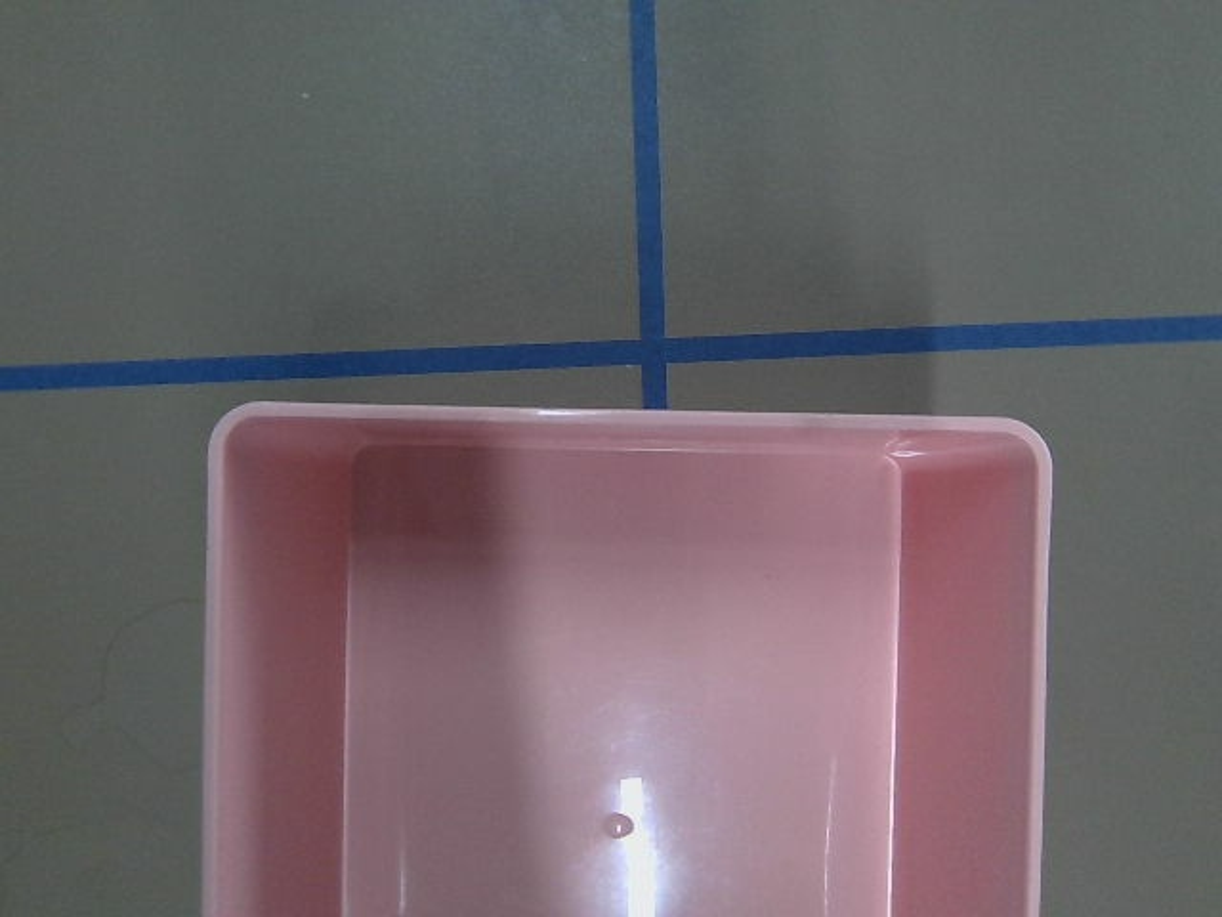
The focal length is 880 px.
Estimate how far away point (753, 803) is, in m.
0.35
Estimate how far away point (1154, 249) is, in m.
0.35
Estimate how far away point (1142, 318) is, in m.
0.35
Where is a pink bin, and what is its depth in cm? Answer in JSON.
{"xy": [548, 663], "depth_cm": 35.3}
